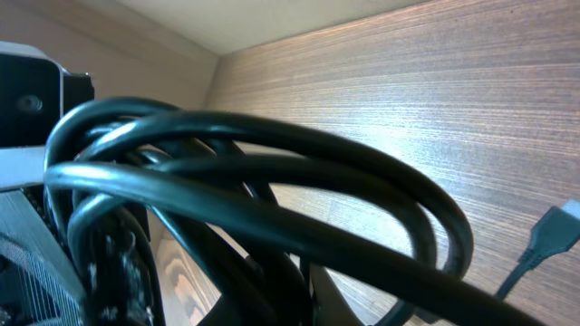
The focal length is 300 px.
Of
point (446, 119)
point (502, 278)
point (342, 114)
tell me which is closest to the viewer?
point (502, 278)

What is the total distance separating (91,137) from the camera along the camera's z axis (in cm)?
8.1

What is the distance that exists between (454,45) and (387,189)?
0.349 meters

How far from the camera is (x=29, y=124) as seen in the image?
0.135 metres

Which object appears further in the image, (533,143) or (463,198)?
(463,198)

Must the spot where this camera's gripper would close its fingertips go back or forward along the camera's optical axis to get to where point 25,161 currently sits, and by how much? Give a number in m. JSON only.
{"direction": "forward", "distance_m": 0.038}

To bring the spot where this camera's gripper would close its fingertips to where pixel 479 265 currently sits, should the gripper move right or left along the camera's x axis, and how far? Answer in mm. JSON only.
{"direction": "right", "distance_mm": 174}

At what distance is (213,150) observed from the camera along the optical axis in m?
0.069

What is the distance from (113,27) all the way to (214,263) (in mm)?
878

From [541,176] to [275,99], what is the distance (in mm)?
452

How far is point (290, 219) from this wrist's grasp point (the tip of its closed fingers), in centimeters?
4.6

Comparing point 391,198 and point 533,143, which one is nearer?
point 391,198

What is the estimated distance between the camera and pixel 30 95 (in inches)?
5.17

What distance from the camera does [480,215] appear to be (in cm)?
27.2

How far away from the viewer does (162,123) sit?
0.222ft

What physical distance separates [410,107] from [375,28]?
0.153 meters

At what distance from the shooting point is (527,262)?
0.232m

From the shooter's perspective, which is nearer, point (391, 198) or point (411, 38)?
point (391, 198)

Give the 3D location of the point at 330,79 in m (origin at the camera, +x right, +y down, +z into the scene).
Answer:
(0.072, -0.137, 0.484)

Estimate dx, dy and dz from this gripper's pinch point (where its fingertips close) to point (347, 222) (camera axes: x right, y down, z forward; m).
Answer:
(0.080, 0.044, 0.292)

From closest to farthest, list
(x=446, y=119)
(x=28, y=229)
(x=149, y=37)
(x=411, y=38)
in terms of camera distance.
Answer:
(x=28, y=229) < (x=446, y=119) < (x=411, y=38) < (x=149, y=37)

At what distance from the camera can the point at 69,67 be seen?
71.1 cm

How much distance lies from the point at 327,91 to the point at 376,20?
0.125 meters

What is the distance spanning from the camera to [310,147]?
0.202ft

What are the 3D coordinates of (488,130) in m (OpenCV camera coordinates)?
(0.197, -0.031, 0.285)

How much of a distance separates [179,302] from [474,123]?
71.4 centimetres

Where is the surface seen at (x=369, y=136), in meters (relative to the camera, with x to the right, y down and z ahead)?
(0.110, -0.035, 0.394)
